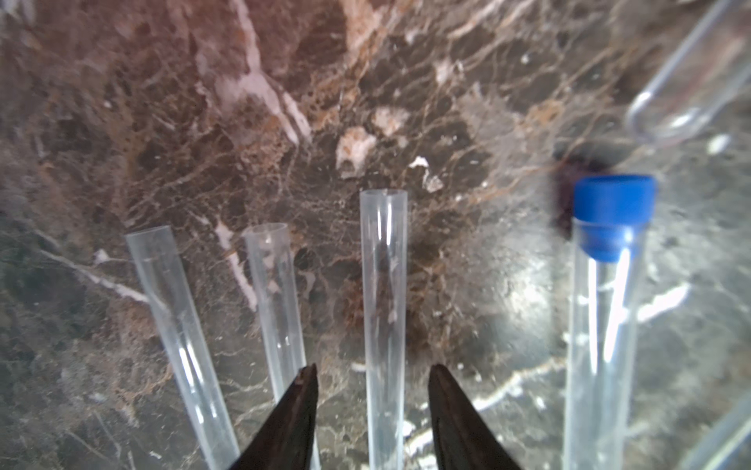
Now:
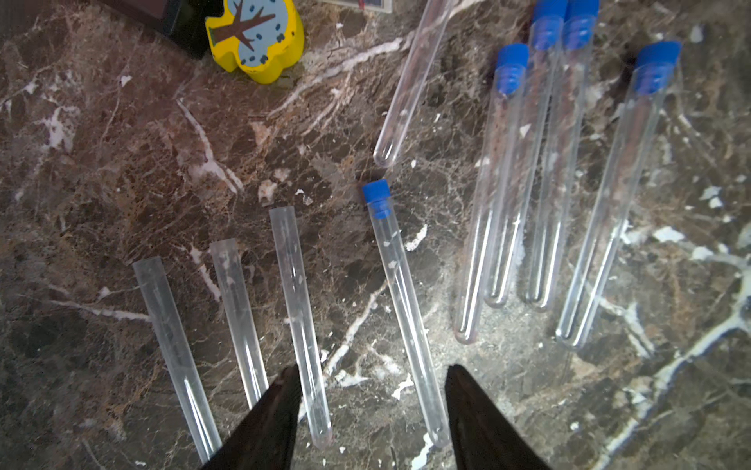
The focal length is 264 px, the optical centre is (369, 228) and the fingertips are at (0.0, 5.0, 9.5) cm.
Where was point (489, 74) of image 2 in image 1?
out of view
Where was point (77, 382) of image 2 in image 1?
[82, 352]
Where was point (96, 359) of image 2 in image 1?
[99, 335]
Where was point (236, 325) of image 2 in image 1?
[277, 350]
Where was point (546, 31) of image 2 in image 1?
out of view
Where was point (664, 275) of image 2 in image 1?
out of view
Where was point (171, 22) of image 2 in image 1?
out of view
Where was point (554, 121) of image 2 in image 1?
out of view
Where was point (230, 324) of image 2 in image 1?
[268, 346]
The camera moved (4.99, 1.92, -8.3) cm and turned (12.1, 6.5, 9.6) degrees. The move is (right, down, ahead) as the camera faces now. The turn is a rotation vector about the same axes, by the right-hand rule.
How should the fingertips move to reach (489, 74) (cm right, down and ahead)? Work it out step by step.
Same point in image 1: out of view, so can't triangulate
Depth: about 15.6 cm
Right of the camera: about 7.1 cm
Down from the camera: about -8.5 cm
From the fingertips = (right, down, depth) - fingertips = (7.1, -8.5, 15.6) - (0.0, 5.0, 9.5) = (7.1, -13.5, 6.1) cm
Would the fingertips close on that exact spot? no
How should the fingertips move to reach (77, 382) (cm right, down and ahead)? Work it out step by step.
Same point in image 1: (82, 352)
Lens distortion: small
Without the rotation = (82, 352) rotated by (-12.1, -6.5, -9.6) degrees = (-16, 528)
Disparity in y = 528 - 382 = 146 px
Pixels from centre = 528 - 228 = 300 px
Depth = (focal length * move down - pixels from centre * move ahead) / disparity = (264 * 1.92 - 300 * (-8.3)) / 146 = (506.88 - (-2490)) / 146 = 2996.88 / 146 = 20.5 cm
Right of the camera: about -22.7 cm
Down from the camera: about 11.3 cm
From the fingertips = (right, down, depth) - fingertips = (-22.7, 11.3, 20.5) - (0.0, 5.0, 9.5) = (-22.7, 6.3, 11.0) cm
Would the fingertips close on that exact spot? no
